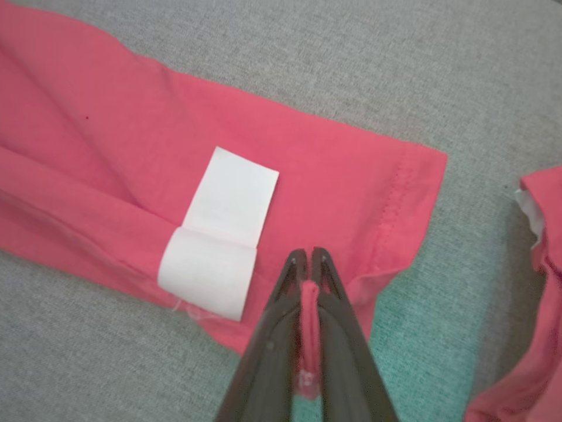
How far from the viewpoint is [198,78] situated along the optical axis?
0.144 m

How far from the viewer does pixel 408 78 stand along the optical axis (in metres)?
0.147

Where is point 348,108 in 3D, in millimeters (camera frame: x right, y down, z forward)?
(33, -50, 142)

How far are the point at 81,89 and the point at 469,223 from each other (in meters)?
0.182

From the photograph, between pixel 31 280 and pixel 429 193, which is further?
pixel 31 280

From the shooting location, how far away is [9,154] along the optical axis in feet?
0.405

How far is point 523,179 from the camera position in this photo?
0.353ft

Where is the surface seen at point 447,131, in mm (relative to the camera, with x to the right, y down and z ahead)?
(81, -39, 137)

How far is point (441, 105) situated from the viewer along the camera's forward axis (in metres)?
0.142

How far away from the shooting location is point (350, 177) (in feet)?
0.397

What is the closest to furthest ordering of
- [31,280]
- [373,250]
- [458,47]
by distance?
[373,250] → [31,280] → [458,47]

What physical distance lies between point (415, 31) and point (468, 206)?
103mm

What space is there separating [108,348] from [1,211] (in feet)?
0.244

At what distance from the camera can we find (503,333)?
109mm

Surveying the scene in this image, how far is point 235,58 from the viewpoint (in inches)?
6.07

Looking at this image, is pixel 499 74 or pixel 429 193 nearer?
pixel 429 193

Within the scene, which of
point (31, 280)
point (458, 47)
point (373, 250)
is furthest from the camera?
point (458, 47)

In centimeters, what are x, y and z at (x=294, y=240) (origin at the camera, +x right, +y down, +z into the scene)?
(0.6, 1.2, 11.6)

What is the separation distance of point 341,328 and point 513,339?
0.097 m

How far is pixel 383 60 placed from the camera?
5.97 inches

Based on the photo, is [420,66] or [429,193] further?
[420,66]

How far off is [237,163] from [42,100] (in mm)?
97

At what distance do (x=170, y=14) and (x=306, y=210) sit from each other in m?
0.135
